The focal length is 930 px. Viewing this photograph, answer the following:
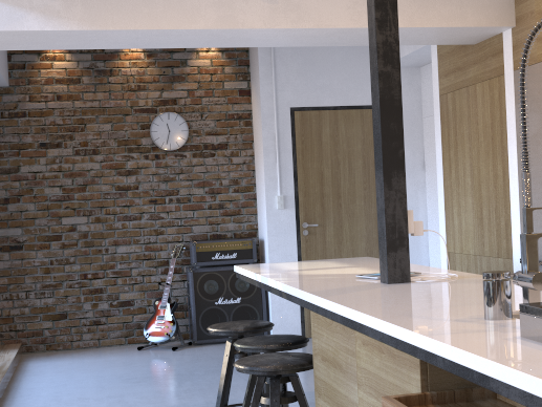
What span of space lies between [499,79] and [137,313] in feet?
14.2

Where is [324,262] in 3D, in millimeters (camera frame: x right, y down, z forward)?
(304, 336, 5254)

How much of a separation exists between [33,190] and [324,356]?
18.7 feet

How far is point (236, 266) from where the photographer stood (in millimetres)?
5343

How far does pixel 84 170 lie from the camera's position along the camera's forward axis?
28.3 feet

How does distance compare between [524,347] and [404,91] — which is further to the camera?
[404,91]

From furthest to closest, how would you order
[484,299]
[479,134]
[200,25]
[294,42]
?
[479,134] > [294,42] > [200,25] > [484,299]

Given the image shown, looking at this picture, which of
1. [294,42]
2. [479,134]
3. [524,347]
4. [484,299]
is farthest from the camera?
[479,134]

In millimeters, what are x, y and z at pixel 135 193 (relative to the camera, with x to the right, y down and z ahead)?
(-1259, -92, 8721)

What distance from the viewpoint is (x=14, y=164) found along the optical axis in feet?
28.0

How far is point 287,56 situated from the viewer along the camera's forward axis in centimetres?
854

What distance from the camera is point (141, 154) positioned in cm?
874

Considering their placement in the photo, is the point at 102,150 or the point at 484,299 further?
the point at 102,150

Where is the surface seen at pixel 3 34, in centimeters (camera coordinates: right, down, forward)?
(-145, -92, 513)

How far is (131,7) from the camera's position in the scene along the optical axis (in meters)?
5.17

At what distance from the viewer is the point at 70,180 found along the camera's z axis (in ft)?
28.3

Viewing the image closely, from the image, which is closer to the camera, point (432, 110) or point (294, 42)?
point (294, 42)

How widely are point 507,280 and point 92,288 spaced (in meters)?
6.56

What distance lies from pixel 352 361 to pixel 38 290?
19.8 ft

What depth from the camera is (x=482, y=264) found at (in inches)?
246

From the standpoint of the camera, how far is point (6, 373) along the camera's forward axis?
275 inches

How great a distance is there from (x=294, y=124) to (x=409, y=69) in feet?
4.05

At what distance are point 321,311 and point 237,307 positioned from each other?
5171 millimetres
